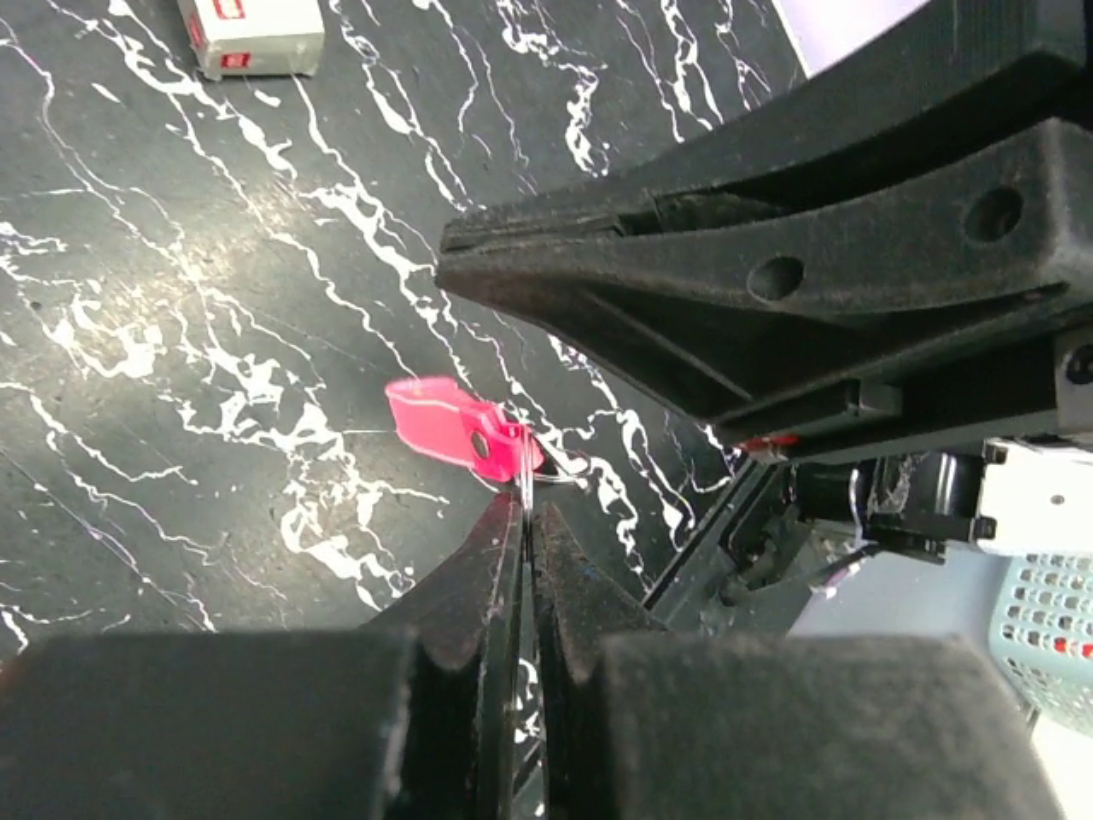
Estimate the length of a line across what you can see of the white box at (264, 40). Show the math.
Real size: about 5.8 cm
Edges: (190, 40), (323, 40)
Size in the image = 323 - 190 = 133 px
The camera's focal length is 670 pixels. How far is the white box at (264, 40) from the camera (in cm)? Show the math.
Distance = focal length * real size / size in the image = 670 * 5.8 / 133 = 29.2 cm
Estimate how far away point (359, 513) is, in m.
0.353
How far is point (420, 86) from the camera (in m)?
0.370
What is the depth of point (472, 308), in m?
0.389
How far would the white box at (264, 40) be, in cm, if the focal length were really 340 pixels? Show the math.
Distance = focal length * real size / size in the image = 340 * 5.8 / 133 = 14.8 cm
